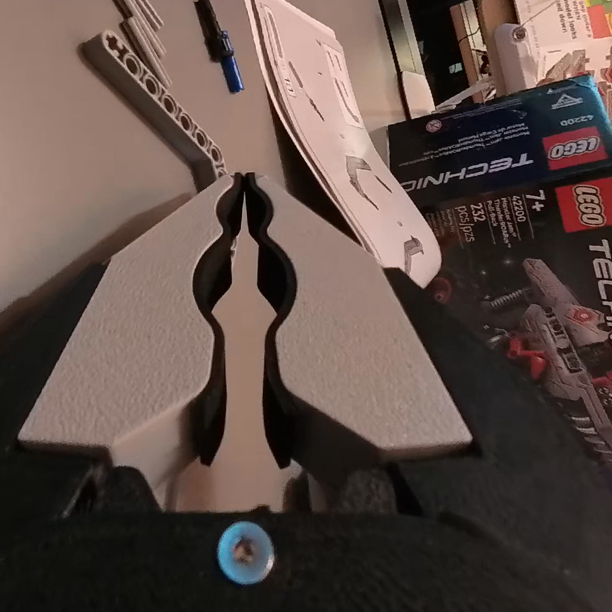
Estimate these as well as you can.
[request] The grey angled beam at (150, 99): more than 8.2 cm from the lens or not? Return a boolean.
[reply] true
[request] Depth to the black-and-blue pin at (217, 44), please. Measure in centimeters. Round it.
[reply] about 16 cm
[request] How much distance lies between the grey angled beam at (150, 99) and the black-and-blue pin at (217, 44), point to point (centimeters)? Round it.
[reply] about 6 cm
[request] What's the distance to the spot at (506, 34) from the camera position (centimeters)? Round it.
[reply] about 38 cm
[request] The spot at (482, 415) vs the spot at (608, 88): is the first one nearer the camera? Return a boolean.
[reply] true
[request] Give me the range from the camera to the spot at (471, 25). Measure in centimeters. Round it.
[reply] about 155 cm
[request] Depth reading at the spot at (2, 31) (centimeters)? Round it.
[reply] about 9 cm
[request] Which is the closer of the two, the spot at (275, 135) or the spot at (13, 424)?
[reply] the spot at (13, 424)
